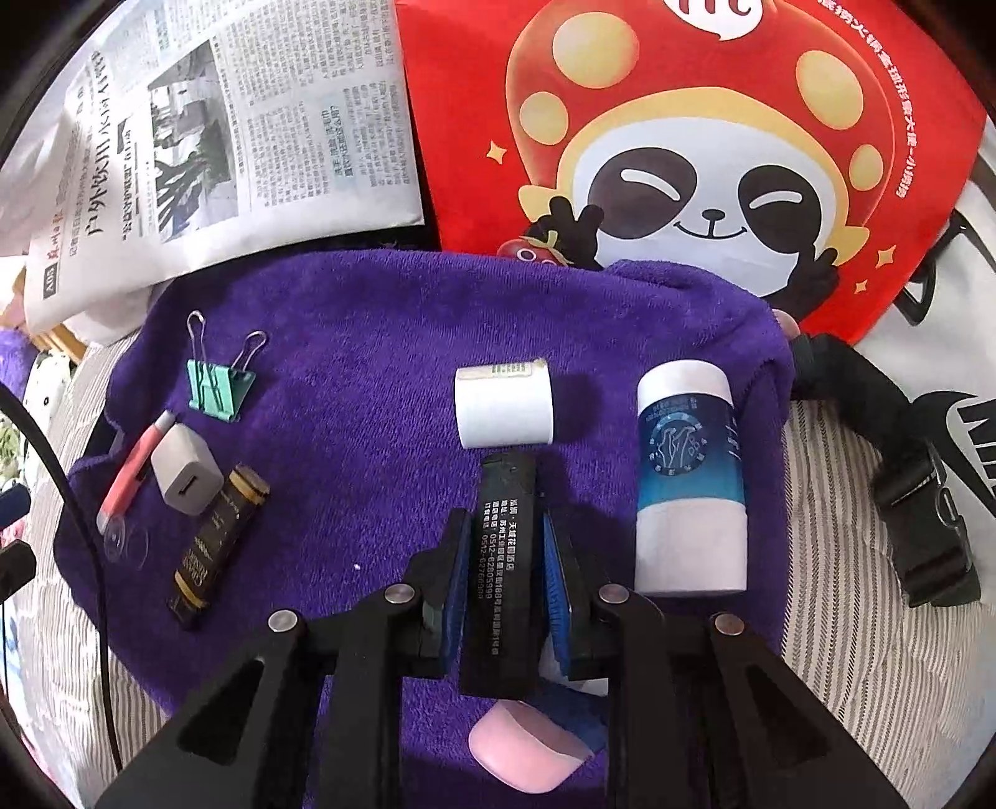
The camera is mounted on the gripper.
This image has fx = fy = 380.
**Question:** What's the minimum gripper opening that fits around the white roll at pixel <504, 408>?
[a] 0.071 m [b] 0.032 m [c] 0.047 m
**Answer:** b

**Question:** Distance between the black printed box at pixel <501, 560> and the white roll at pixel <504, 408> please
[a] 0.022 m [b] 0.048 m [c] 0.010 m
**Answer:** b

**Question:** ok so the white roll at pixel <504, 408> and the blue-and-white bottle at pixel <691, 479>, which one is further away from the camera in this shot
[a] the white roll [b] the blue-and-white bottle
**Answer:** a

